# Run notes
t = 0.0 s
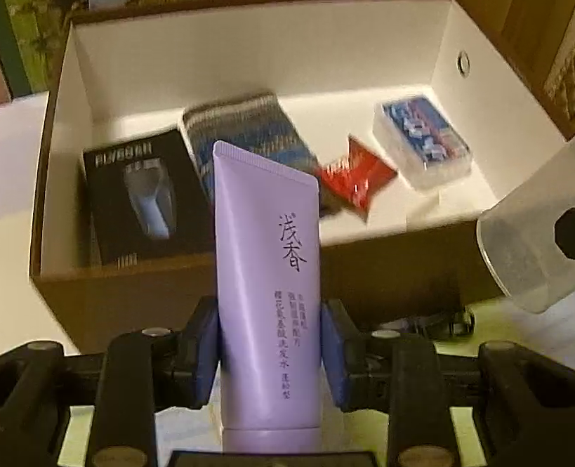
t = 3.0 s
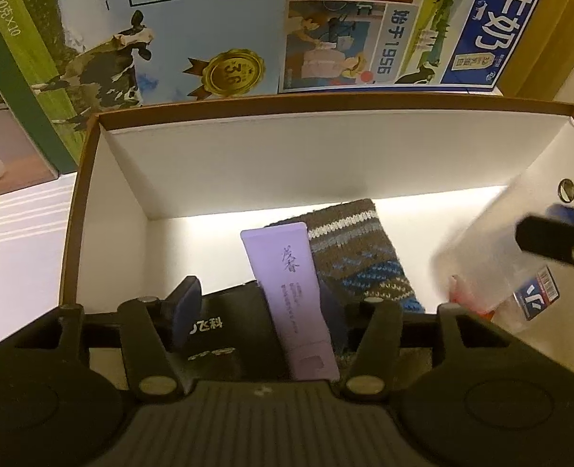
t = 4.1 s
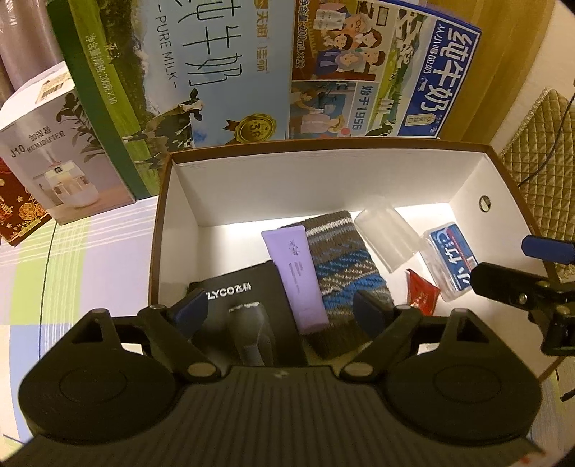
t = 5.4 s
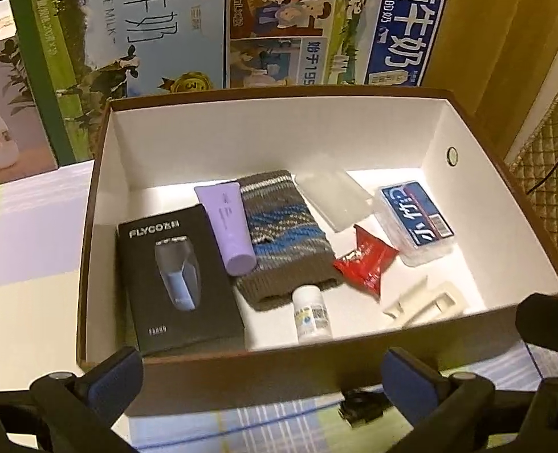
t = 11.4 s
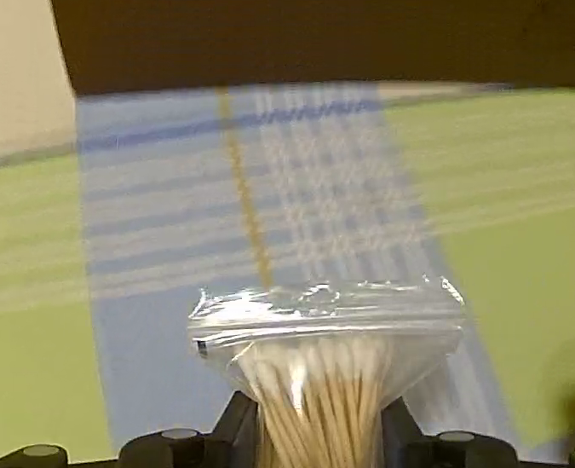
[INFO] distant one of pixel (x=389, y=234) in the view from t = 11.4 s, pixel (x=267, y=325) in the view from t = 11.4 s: Pixel (x=389, y=234) in the view from t = 11.4 s.
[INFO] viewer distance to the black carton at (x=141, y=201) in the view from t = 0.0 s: 0.349 m.
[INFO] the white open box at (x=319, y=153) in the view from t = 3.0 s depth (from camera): 0.211 m.
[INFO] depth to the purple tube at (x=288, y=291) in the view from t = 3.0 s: 0.209 m.
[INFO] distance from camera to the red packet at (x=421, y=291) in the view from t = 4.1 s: 0.243 m.
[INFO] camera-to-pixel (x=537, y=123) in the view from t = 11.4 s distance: 0.309 m.
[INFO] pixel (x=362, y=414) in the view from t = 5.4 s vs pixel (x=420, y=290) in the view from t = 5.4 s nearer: Pixel (x=362, y=414) in the view from t = 5.4 s.
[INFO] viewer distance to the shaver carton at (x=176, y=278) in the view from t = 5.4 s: 0.321 m.
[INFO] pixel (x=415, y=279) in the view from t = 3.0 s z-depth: 0.255 m.
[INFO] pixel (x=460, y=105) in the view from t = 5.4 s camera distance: 0.399 m.
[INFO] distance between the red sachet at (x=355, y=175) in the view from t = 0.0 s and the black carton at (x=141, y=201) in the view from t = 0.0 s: 0.165 m.
